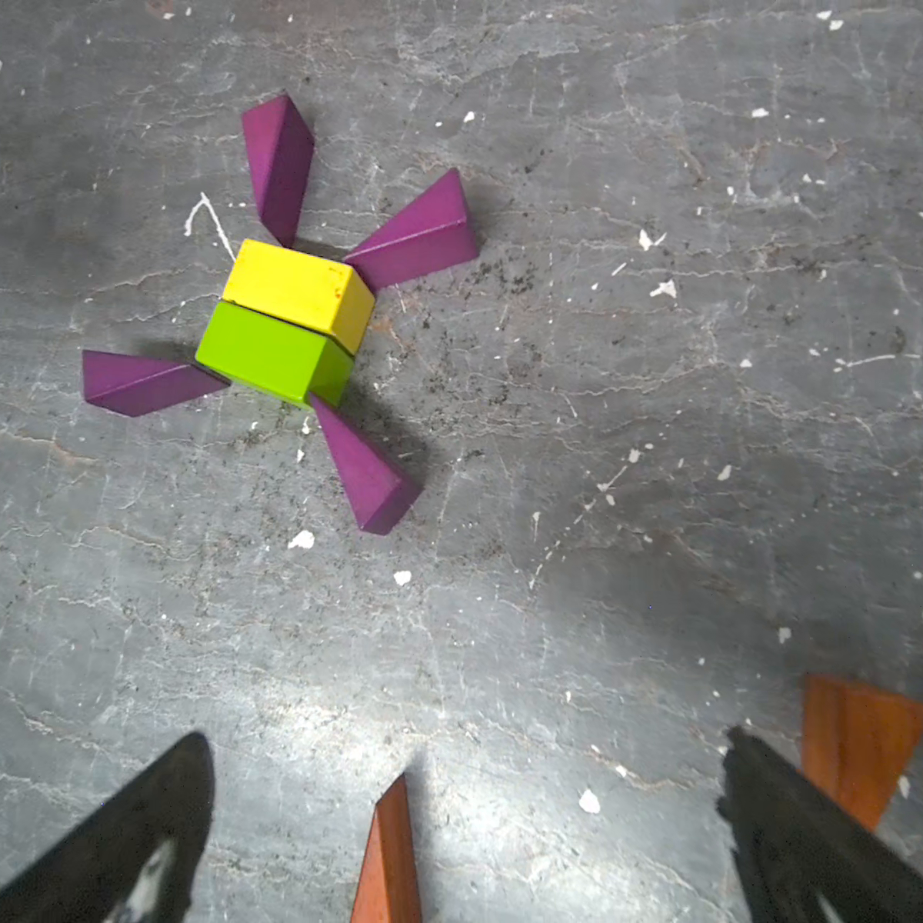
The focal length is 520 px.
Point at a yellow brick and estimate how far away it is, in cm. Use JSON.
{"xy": [308, 290], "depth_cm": 23.2}
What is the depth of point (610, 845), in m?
0.199
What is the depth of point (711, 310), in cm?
22.7
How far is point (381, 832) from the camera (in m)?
0.189
